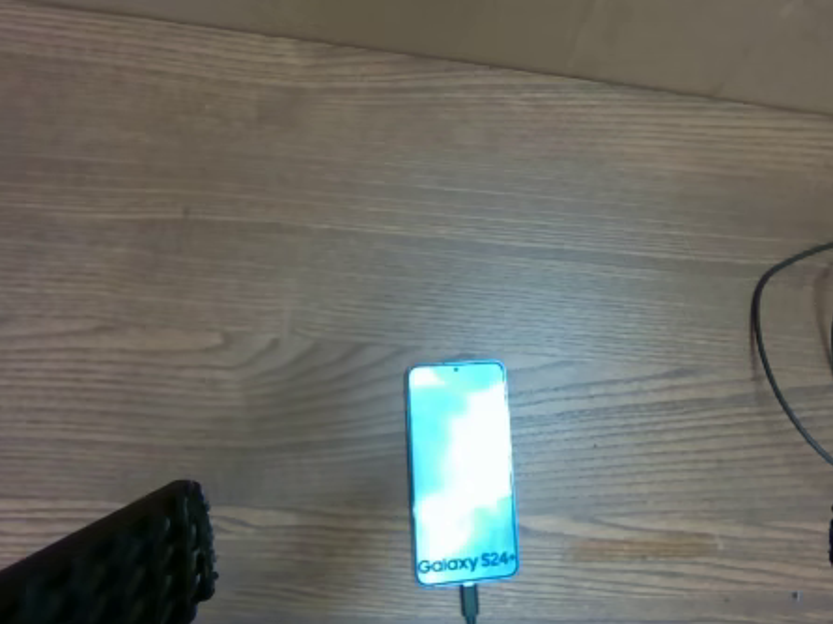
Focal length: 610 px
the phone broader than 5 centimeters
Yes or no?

Yes

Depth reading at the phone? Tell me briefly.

It's roughly 46.4 centimeters from the lens.

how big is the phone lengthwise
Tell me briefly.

close to 16.0 centimeters

